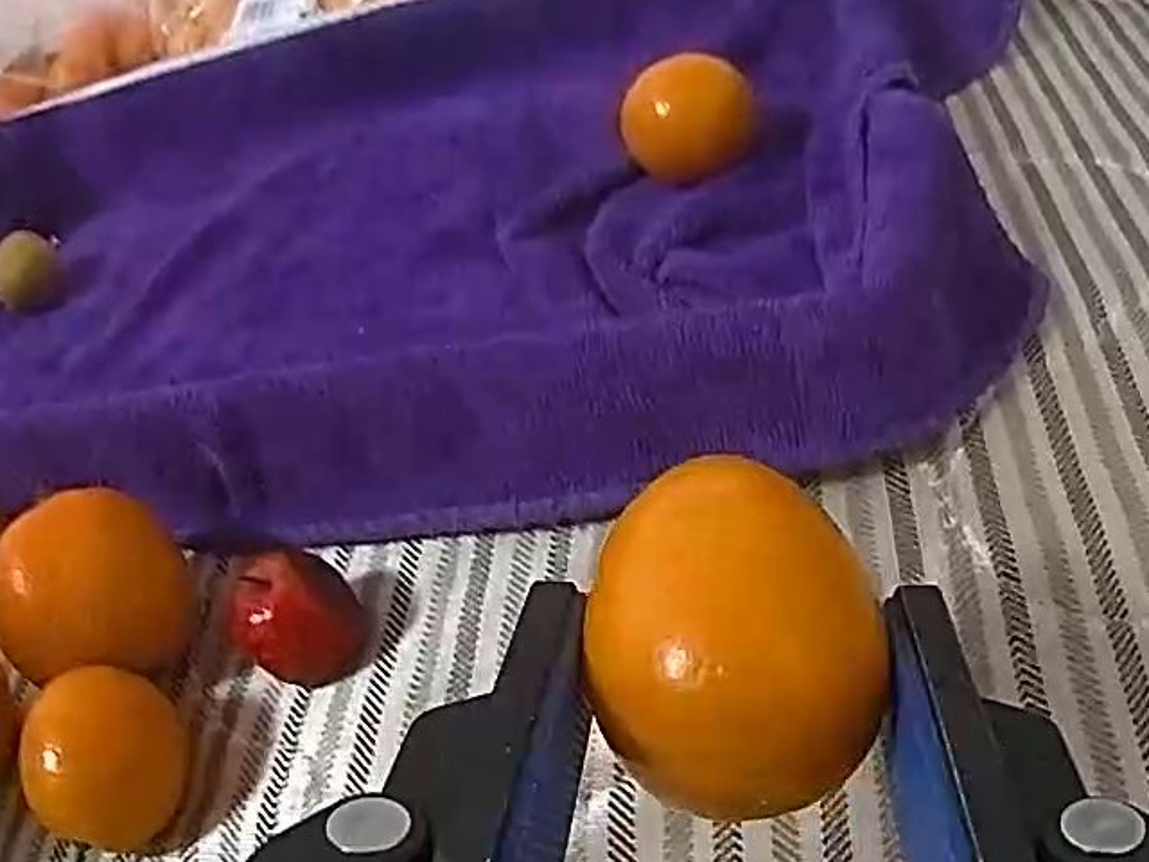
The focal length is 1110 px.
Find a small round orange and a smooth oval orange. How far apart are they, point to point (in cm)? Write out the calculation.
Small round orange: at (690, 115), depth ≈ 27.0 cm
Smooth oval orange: at (735, 642), depth ≈ 10.0 cm
Offset across the image ≈ 8.3 cm
Depth offset = 27.0 - 10.0 = 17.0 cm
Straight-line distance = sqrt(offset across the image^2 + depth offset^2) = sqrt(8.3^2 + 17.0^2) = 18.9 cm
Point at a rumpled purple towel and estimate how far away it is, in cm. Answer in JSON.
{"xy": [388, 300], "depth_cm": 27.1}
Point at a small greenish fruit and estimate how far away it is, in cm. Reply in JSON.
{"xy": [26, 268], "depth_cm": 30.9}
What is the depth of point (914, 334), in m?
0.188
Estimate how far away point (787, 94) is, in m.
0.297
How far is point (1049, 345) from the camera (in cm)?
21.8
